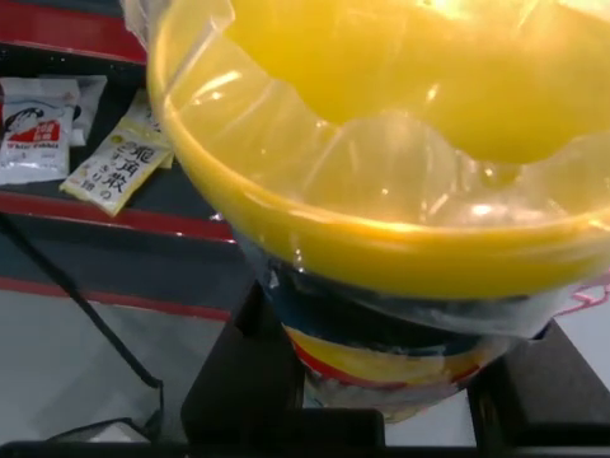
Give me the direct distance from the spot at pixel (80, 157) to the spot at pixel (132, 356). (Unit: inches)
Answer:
Approx. 22.6 inches
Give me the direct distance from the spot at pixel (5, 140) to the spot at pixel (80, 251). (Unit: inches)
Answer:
Approx. 17.1 inches
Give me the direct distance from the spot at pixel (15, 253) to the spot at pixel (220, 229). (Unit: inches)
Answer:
Approx. 29.5 inches
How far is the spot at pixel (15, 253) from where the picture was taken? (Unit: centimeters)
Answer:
Approx. 120.9 centimeters
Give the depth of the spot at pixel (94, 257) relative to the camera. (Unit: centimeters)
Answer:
Approx. 119.9 centimeters
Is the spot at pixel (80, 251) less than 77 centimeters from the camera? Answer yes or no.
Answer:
No
